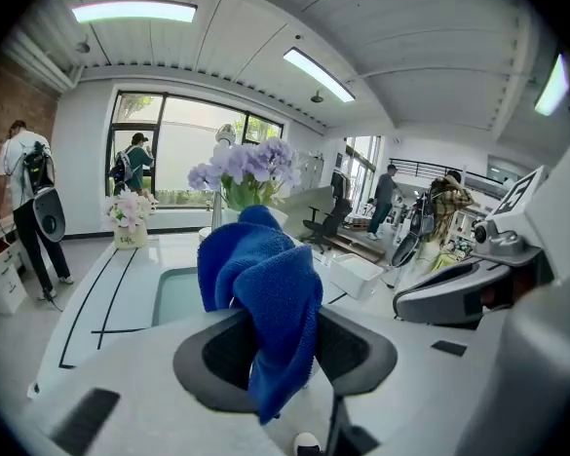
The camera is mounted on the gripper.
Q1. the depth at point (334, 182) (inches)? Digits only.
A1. 159.2

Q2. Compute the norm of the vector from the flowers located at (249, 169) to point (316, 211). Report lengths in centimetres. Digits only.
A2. 300.0

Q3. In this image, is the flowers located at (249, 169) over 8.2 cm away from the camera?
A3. yep

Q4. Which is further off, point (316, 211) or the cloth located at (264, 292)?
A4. point (316, 211)

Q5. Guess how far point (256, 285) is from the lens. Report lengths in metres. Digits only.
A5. 0.073

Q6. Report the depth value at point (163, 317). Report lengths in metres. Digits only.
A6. 0.200

